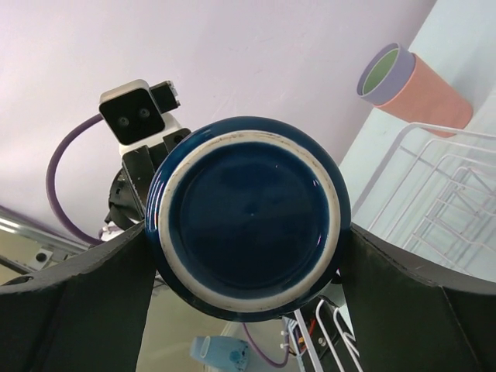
Moving the dish rack at (428, 199) away from the photo's centre by pushing: which side is the pusher on, left or right?
[A] right
[B] left
[B]
If this photo were flipped vertically, which side would the dish rack at (428, 199) be on, right or left?
[A] right
[B] left
[A]
